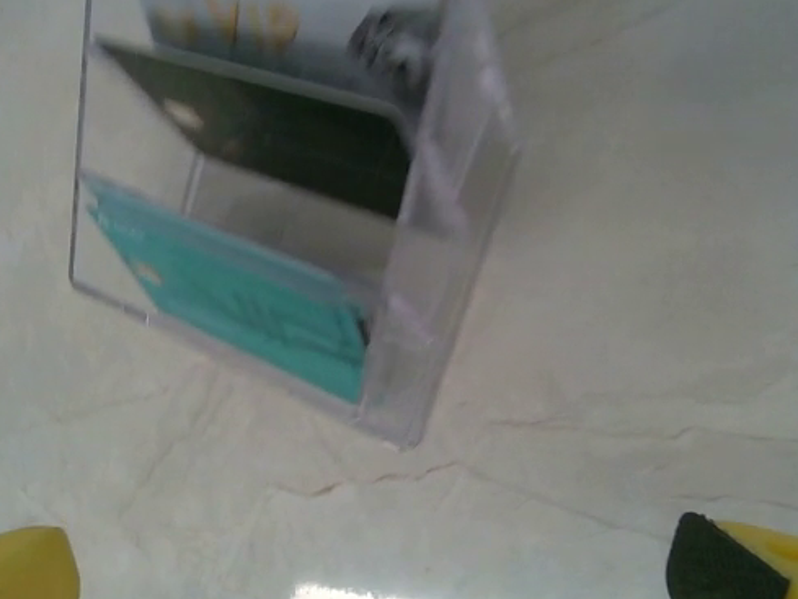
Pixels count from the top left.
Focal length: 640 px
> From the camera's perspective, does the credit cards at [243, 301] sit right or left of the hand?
Left.
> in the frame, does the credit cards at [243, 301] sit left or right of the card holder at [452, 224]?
Left.
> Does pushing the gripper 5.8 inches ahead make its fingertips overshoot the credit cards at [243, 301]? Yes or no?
Yes.
